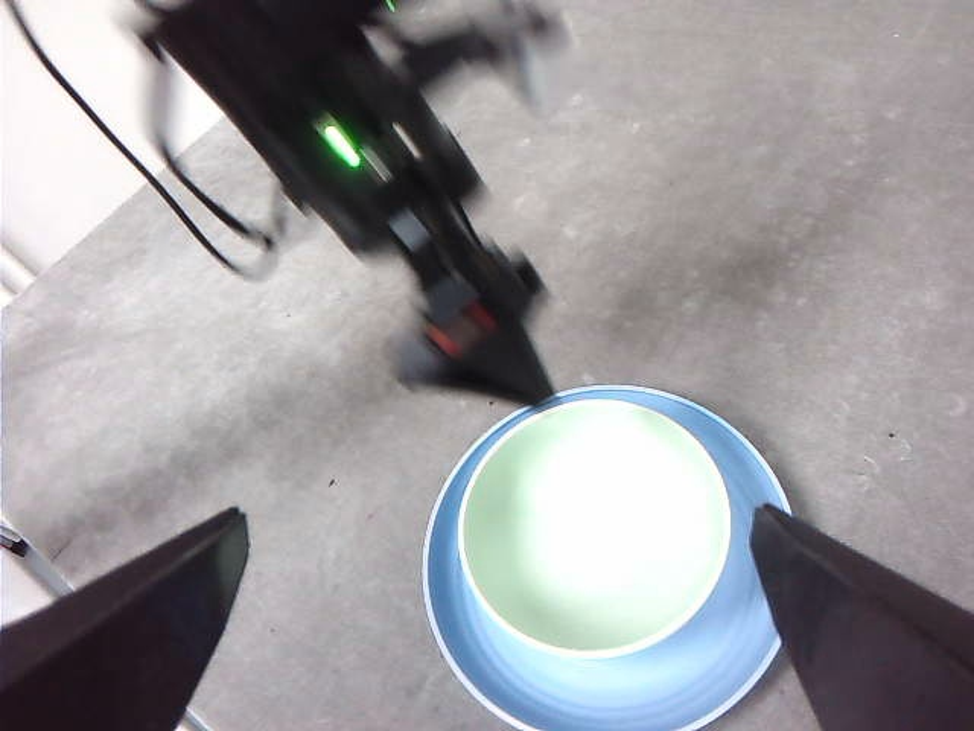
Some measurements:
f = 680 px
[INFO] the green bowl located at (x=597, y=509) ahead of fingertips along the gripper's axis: 23.5 cm.
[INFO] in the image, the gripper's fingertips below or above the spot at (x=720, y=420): Below.
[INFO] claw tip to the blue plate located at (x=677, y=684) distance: 26.7 cm.
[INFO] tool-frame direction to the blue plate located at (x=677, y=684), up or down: Down.
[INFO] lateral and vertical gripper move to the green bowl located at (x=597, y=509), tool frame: Right: 5.6 cm / down: 15.0 cm.
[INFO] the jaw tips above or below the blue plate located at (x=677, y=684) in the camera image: Above.
